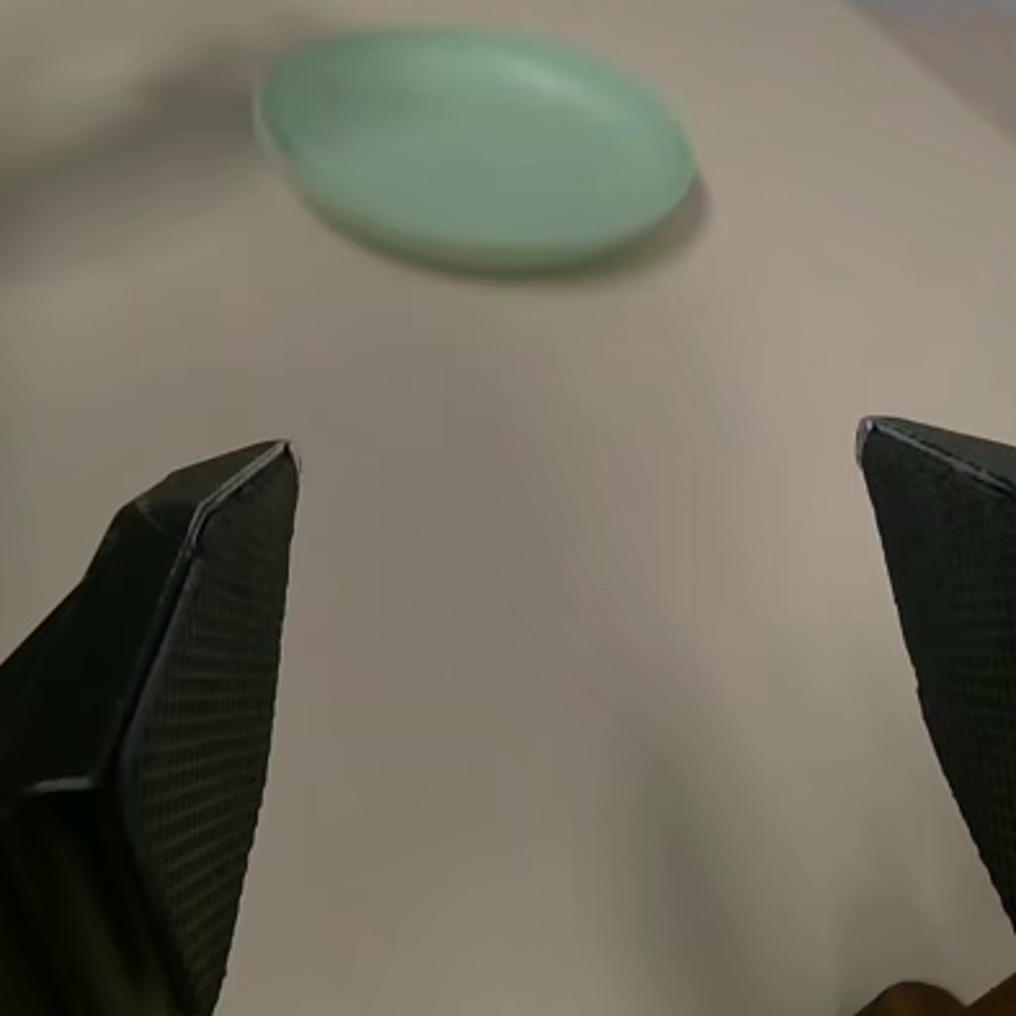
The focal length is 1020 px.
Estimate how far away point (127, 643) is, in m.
0.064
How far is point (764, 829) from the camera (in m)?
0.239
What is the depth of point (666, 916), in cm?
22.2
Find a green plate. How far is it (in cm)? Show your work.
Pixel: (462, 150)
Edge pixels: (277, 150), (689, 150)
Apparent size = 689 - 277 = 412 px
Actual size ≈ 19.0 cm
Depth = focal length · actual size / apparent size = 1020 · 19.0 / 412 = 47.0 cm
